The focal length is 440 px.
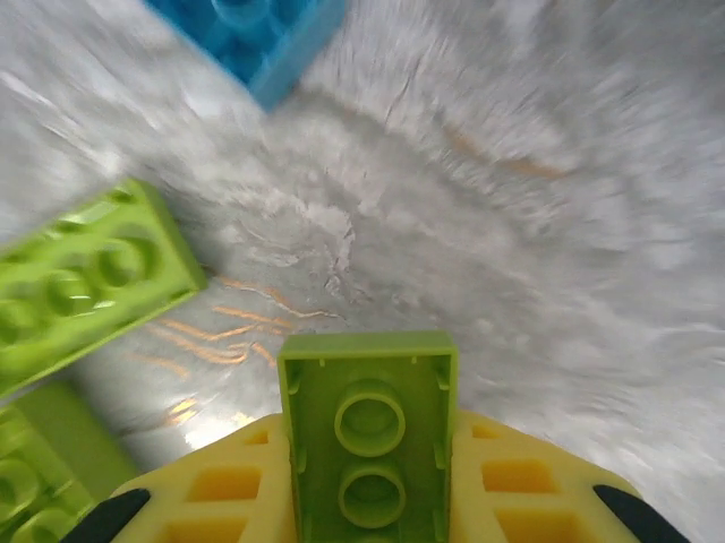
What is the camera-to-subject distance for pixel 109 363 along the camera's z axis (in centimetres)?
12.3

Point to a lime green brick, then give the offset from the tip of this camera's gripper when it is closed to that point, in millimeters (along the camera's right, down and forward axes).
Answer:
(368, 430), offset (0, -8, -17)

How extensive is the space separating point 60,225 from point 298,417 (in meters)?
0.081

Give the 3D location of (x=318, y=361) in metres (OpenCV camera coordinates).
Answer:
(-0.008, 0.016, 0.077)

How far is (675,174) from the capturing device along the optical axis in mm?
118

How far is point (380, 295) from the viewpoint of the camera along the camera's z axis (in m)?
0.121

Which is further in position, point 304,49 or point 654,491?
point 654,491

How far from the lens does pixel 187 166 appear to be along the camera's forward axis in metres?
0.117

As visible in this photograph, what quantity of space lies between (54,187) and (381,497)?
0.374ft

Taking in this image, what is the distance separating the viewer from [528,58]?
115 millimetres

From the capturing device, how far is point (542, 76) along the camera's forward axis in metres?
0.115

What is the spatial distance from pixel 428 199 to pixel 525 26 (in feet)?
0.168

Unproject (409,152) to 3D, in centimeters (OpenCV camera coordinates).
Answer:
(1.2, -3.2, 11.7)

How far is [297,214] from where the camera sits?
0.119 metres

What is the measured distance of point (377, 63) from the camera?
11.5cm

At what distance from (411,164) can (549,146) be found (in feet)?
0.122
